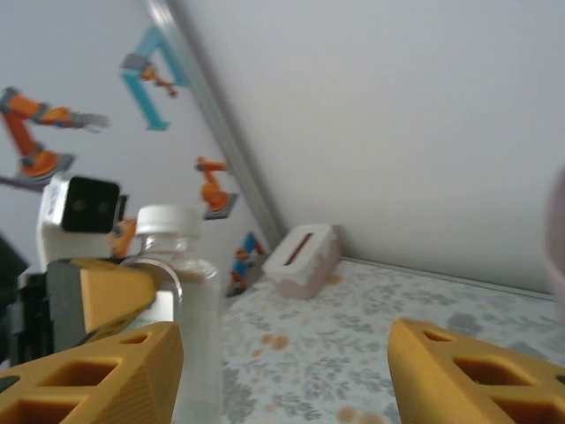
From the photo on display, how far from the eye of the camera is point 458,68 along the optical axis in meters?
0.51

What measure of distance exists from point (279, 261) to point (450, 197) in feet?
1.35

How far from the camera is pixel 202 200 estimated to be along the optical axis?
3.069 feet

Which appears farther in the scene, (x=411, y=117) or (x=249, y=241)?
(x=249, y=241)

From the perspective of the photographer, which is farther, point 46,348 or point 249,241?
point 249,241

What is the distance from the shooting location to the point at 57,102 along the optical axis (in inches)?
27.88

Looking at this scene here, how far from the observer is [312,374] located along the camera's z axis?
2.074 feet

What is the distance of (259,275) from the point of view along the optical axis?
3.560 feet

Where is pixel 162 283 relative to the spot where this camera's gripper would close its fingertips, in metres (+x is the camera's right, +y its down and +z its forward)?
(-0.072, 0.008, 0.112)

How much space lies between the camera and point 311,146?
812 millimetres

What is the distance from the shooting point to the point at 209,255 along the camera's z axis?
3.150 feet

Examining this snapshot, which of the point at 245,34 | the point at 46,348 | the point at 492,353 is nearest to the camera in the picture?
the point at 492,353

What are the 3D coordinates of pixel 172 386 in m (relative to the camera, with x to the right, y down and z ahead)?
(-0.028, 0.044, 0.087)

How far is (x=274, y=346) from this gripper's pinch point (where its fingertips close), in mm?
687

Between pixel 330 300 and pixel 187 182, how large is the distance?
18.38 inches

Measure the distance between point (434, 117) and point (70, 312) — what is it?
567 mm

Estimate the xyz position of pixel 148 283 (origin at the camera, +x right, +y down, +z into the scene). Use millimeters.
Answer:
(-77, 41, 200)

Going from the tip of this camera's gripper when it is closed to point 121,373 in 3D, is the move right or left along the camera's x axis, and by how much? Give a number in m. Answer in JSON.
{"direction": "left", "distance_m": 0.031}

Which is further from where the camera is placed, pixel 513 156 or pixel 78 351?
pixel 513 156

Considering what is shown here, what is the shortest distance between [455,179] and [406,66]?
0.700 feet

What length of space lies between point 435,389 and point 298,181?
86.4 centimetres

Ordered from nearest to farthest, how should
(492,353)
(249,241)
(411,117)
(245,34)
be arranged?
1. (492,353)
2. (411,117)
3. (245,34)
4. (249,241)

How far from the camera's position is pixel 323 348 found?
2.215 feet

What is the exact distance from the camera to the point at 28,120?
68.0 cm

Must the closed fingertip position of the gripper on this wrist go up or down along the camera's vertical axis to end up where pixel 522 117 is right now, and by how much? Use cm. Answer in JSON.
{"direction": "up", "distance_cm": 16.5}

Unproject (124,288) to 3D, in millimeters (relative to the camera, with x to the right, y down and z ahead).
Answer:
(-90, 43, 195)

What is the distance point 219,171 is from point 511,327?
0.74 metres
